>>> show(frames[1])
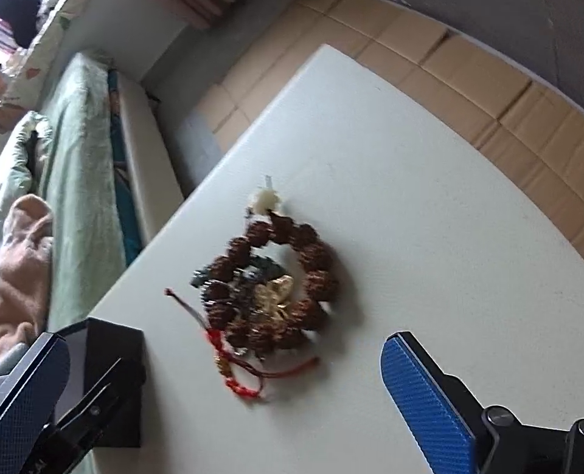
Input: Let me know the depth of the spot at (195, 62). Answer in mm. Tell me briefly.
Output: I'd say 1464 mm.
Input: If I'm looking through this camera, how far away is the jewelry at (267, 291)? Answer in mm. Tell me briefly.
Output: Estimated at 242 mm.
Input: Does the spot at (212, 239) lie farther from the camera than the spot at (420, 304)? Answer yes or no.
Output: Yes
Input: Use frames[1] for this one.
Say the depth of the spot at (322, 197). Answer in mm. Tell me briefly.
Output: Estimated at 248 mm.
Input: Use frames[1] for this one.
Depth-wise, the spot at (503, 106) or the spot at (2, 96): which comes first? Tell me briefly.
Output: That's the spot at (503, 106).
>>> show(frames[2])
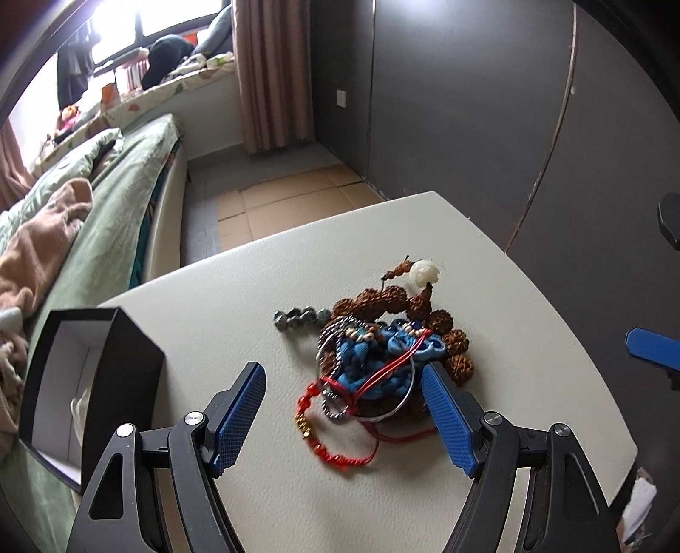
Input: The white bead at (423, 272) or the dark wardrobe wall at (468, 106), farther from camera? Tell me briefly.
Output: My answer is the dark wardrobe wall.
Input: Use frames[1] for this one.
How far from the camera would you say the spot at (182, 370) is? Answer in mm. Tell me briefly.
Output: Its depth is about 276 mm.
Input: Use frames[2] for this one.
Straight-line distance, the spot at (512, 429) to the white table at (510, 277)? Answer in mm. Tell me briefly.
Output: Looks like 173 mm.
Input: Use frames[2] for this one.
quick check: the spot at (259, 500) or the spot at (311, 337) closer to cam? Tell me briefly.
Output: The spot at (259, 500) is nearer the lens.
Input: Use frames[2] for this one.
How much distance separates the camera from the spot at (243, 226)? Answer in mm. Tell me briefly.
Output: The spot at (243, 226) sits about 951 mm away.
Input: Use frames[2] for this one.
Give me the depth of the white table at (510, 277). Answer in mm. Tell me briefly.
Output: The camera is 194 mm from the white table at (510, 277).
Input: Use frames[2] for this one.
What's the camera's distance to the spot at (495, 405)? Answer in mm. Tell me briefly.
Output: 135 mm, roughly.
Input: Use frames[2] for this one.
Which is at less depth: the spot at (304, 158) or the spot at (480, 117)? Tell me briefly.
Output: Pretty sure it's the spot at (480, 117).
